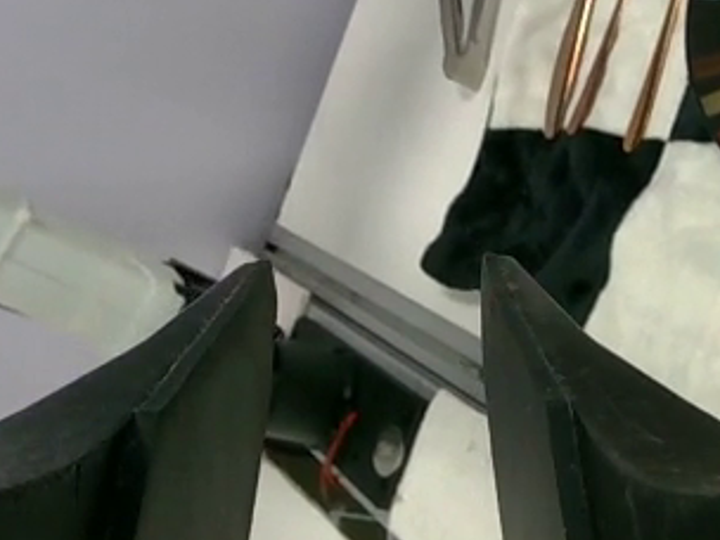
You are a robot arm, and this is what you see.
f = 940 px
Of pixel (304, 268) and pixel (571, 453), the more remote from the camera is pixel (304, 268).
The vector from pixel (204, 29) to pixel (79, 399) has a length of 78.6 centimeters.
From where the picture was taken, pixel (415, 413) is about 56.9 centimeters away.
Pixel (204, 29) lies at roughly 83.8 centimeters from the camera.
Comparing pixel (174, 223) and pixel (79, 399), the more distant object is pixel (174, 223).
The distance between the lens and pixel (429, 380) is 57.2 centimeters.
